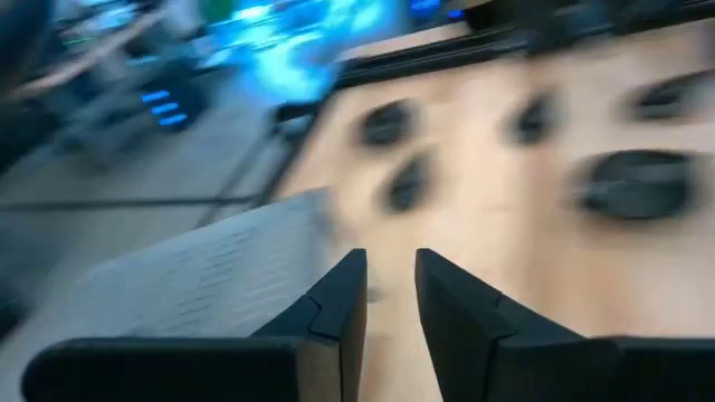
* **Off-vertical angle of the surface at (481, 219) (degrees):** 90
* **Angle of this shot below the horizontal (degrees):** 40
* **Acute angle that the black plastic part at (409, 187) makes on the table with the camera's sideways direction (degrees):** 55
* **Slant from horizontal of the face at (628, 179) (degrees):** 10
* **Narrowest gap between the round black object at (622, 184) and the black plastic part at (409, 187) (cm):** 16.0
